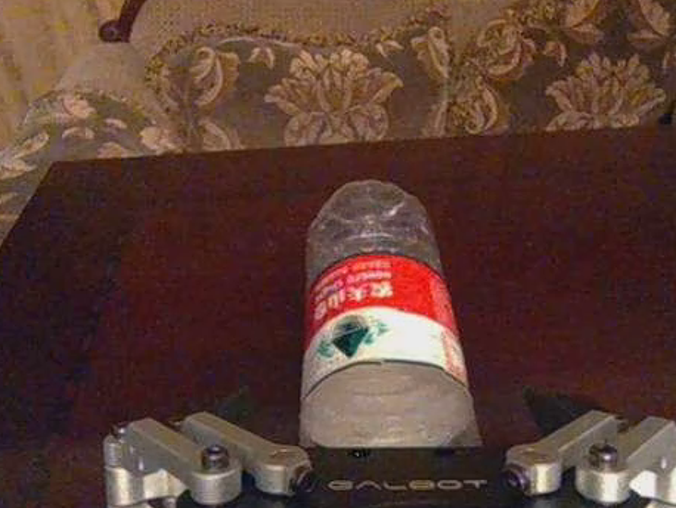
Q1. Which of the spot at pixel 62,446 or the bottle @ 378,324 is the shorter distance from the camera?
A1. It looks like the bottle @ 378,324 is nearer.

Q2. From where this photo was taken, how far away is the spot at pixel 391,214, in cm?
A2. It's 27.6 cm away.

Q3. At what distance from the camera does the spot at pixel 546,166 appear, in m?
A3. It's 0.435 m away.

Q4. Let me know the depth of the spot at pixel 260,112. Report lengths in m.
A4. It's about 1.319 m away.

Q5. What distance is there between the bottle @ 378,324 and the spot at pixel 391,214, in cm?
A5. approx 7.0 cm

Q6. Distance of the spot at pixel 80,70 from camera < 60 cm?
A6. no

